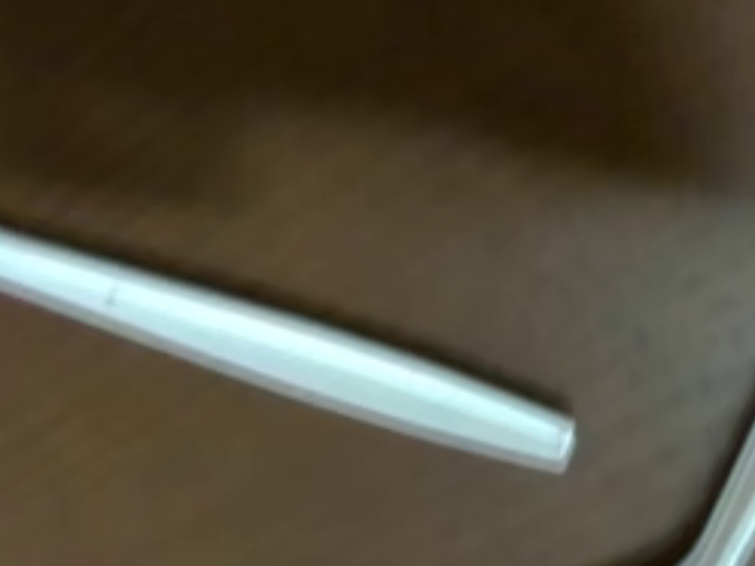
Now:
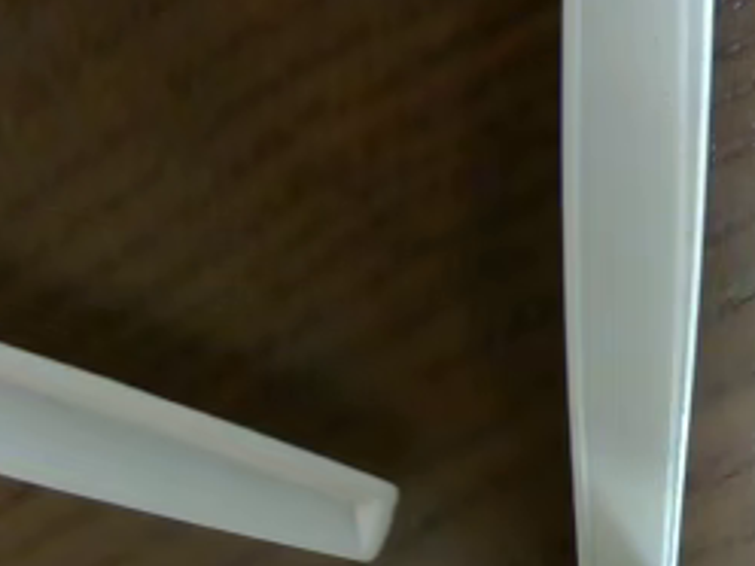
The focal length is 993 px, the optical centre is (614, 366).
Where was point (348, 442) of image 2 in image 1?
[549, 409]
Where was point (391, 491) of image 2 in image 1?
[570, 433]
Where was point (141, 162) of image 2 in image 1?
[464, 275]
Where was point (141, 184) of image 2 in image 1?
[463, 285]
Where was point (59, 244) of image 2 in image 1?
[421, 314]
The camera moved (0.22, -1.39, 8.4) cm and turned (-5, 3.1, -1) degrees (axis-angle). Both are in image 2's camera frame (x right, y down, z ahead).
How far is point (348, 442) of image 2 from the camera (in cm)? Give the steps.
Same point in image 1: (549, 409)
Lens distortion: small
Corrected for the turn = (549, 409) rotated by (5, -3.1, 1) degrees = (495, 321)
Disparity in x = 495 - 348 = 147 px
Pixels from centre = 495 - 614 = -119 px
Depth = (focal length * move right - pixels from centre * move ahead) / disparity = (993 * 0.22 - (-119) * 8.4) / 147 = (218.46 - (-999.6)) / 147 = 1218.06 / 147 = 8.3 cm
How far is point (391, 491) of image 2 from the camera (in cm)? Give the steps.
Same point in image 1: (570, 433)
Lens distortion: small
Corrected for the turn = (570, 433) rotated by (5, -3.1, 1) degrees = (516, 345)
Disparity in y = 345 - 491 = -146 px
Pixels from centre = 345 - 366 = -21 px
Depth = (focal length * move down - pixels from centre * move ahead) / disparity = (993 * (-1.39) - (-21) * 8.4) / (-146) = (-1380.27 - (-176.4)) / (-146) = -1203.87 / (-146) = 8.2 cm
